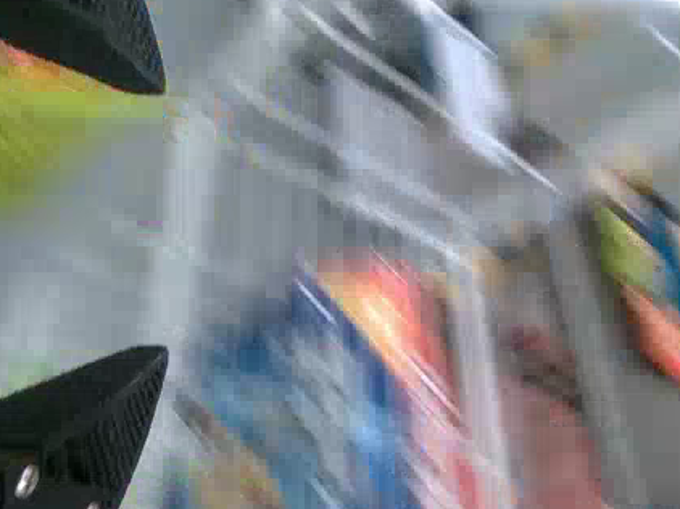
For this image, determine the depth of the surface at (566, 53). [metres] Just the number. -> 1.864
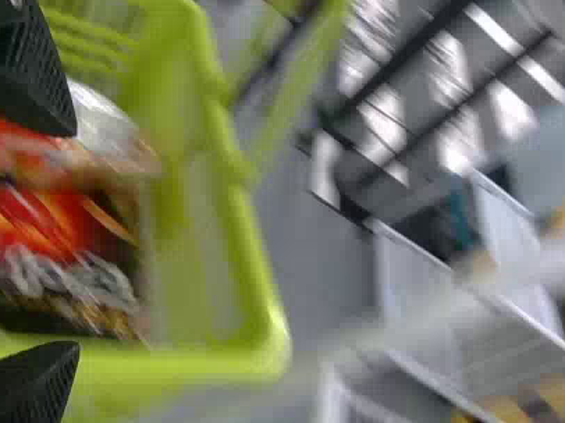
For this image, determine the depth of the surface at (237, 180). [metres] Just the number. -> 0.344
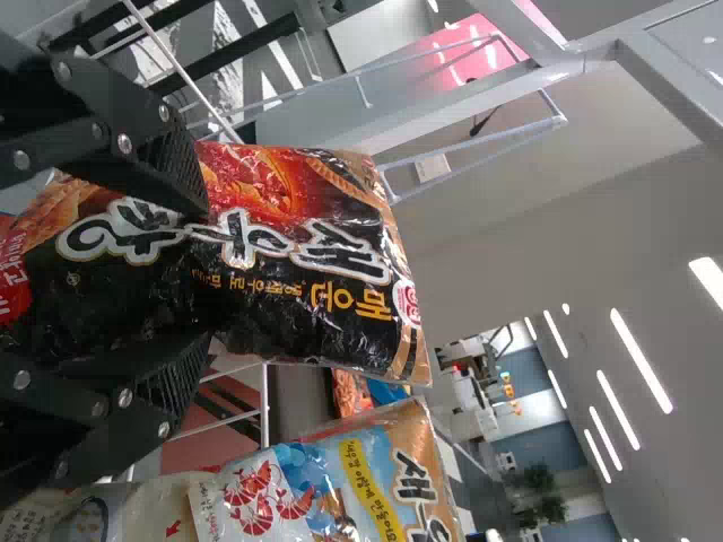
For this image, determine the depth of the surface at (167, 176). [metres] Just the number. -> 0.144
